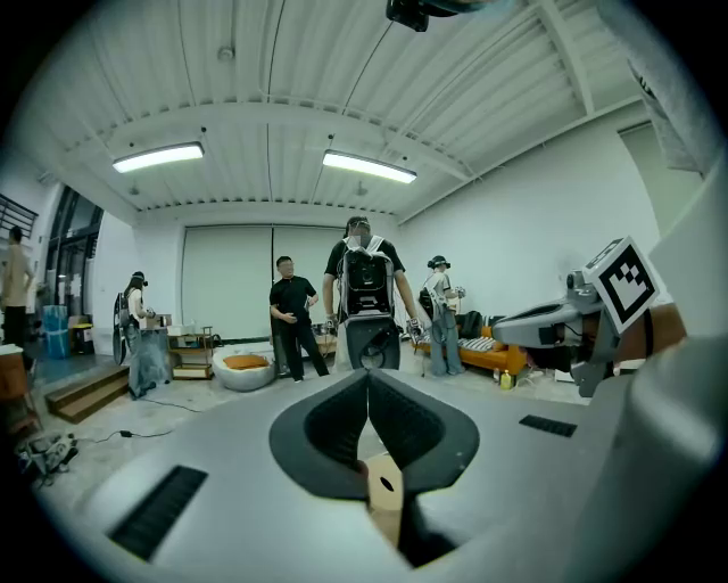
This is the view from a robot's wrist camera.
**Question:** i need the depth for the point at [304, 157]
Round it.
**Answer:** 192 cm.

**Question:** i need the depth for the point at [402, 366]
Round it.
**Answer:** 254 cm.

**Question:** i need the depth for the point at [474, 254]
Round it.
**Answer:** 245 cm.

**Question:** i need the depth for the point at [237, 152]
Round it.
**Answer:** 151 cm.

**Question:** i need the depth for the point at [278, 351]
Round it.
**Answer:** 225 cm.

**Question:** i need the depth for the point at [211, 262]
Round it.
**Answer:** 254 cm.

